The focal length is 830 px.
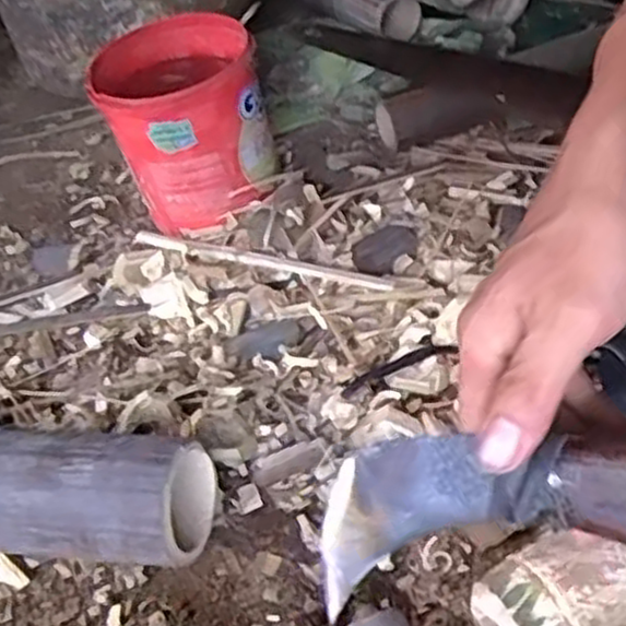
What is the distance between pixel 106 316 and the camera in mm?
698

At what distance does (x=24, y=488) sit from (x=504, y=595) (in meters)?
0.278

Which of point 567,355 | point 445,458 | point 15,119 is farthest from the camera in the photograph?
point 15,119

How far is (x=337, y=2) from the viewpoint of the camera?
940mm

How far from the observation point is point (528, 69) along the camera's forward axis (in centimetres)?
80.1

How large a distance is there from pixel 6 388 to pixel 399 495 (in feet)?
1.382

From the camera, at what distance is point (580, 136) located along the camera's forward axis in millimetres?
306

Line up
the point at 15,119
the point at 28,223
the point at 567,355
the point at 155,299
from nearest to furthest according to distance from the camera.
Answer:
the point at 567,355, the point at 155,299, the point at 28,223, the point at 15,119

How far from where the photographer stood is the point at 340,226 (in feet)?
2.370

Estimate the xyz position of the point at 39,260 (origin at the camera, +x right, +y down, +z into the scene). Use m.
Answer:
(-0.249, -0.048, 0.770)

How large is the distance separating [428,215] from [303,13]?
41.4 centimetres

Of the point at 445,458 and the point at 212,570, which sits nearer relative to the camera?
the point at 445,458

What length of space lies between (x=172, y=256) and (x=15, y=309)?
138mm

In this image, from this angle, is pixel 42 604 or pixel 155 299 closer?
pixel 42 604

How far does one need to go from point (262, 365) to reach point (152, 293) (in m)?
0.129

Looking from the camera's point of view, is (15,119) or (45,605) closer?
(45,605)

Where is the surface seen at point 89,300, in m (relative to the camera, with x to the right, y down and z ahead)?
(-0.189, -0.011, 0.714)

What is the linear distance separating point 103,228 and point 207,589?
1.271ft

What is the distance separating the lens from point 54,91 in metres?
0.952

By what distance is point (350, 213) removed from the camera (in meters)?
0.728

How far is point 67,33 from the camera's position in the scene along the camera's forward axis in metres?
0.882

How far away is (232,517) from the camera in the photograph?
55.2cm

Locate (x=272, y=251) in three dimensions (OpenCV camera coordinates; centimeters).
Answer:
(-3.4, -5.2, 70.3)
